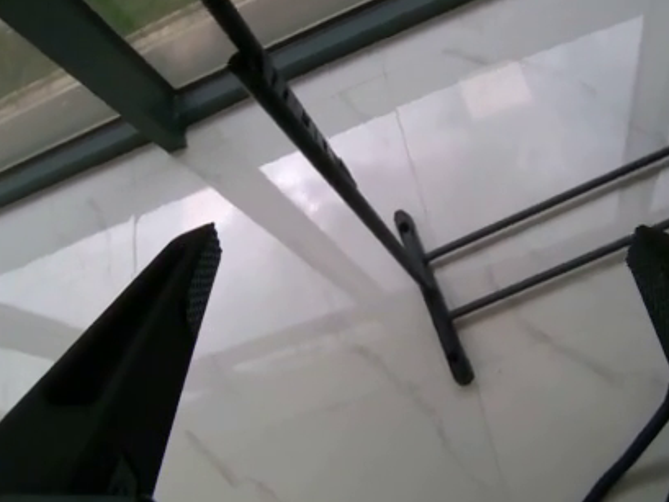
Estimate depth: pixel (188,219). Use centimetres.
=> 141.1 centimetres
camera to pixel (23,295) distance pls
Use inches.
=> 60.8 inches
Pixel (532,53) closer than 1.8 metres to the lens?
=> Yep
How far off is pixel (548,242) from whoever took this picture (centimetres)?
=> 105.0 centimetres
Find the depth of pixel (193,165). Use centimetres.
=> 148.8 centimetres
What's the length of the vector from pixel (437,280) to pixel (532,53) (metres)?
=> 0.590 metres
